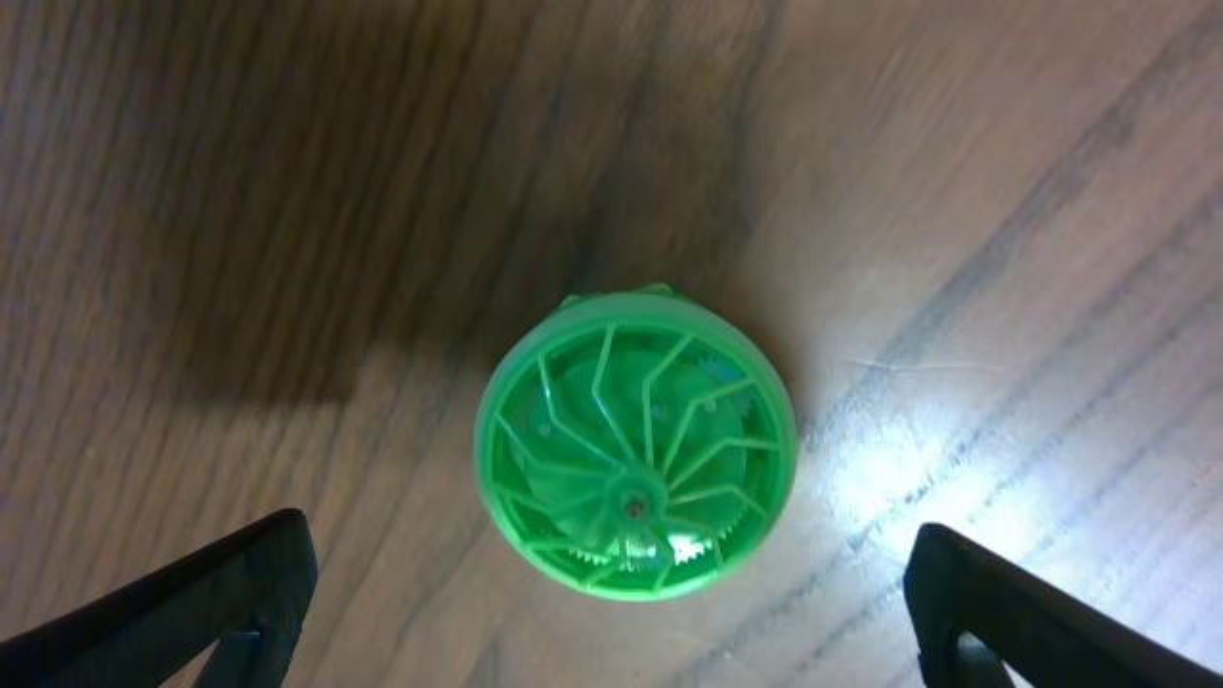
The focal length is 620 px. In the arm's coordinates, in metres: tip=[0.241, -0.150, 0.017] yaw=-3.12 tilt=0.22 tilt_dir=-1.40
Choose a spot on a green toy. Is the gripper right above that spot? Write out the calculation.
Green toy: pixel (635, 427)
Going straight down, the gripper lands at: (605, 561)
Error right in the image ≈ 0.004 m
Error up in the image ≈ 0.021 m
Image right, in the arm's axes = (cos(yaw), sin(yaw)) = (cos(-3.12), sin(-3.12)) = (-1.000, -0.022)
Image up, in the arm's axes = (-sin(yaw), cos(yaw)) = (0.022, -1.000)
Move = error right × image right + error up × image up = 0.004 × (-1.000, -0.022) + 0.021 × (0.022, -1.000) = (-0.004, -0.021) m
Goal = tip + move = (0.241, -0.150) + (-0.004, -0.021) = (0.237, -0.171) m
Distance to move = √((-0.004)² + (-0.021)²) = 0.021 m
Lined up (within 0.02 m)? 0.021 ≥ 0.02, so no
